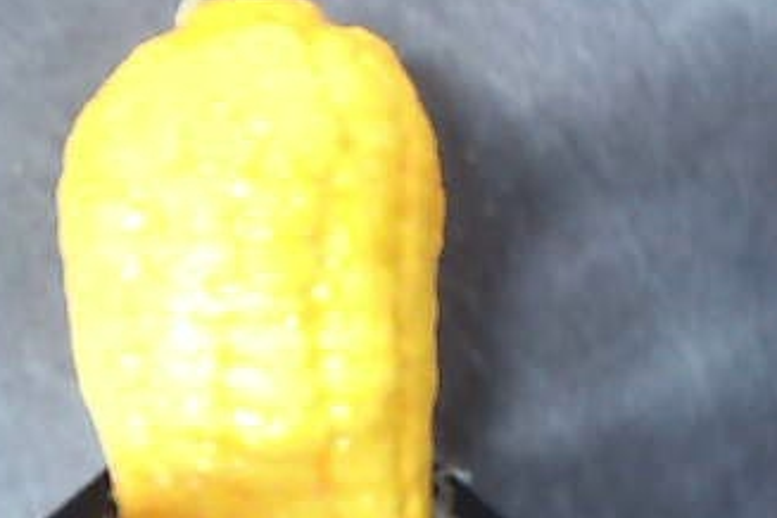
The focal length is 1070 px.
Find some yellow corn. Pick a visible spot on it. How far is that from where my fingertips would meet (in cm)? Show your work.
Where the fingertips would meet: pixel (291, 495), depth ≈ 13.4 cm
Yellow corn: pixel (250, 198), depth ≈ 9.9 cm
Forward = object depth − fingertip depth = 9.9 − 13.4 = -3.5 cm
Right of the fingertips ≈ -0.4 cm
Down from the fingertips ≈ -3.4 cm
Distance = √(forward² + right² + down²) = √((-3.5)² + (-0.4)² + (-3.4)²) = 4.9 cm
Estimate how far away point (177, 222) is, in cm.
10.0
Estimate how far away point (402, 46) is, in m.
0.136
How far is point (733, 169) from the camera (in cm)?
13.6
